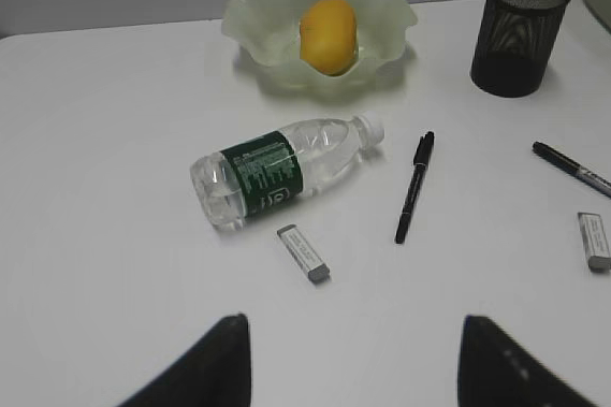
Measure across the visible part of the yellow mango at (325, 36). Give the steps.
True size ~ 5.9 cm
Edges: (301, 36), (355, 36)
Apparent size = 355 - 301 = 54 px
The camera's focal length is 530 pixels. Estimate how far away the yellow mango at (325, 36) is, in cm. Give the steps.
Distance = focal length * true size / apparent size = 530 * 5.9 / 54 = 57.9 cm
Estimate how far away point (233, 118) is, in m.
0.549
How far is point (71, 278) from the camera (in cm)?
41.3
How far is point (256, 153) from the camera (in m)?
0.424
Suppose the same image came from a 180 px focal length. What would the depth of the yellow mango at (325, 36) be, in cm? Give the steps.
Distance = focal length * true size / apparent size = 180 * 5.9 / 54 = 19.7 cm
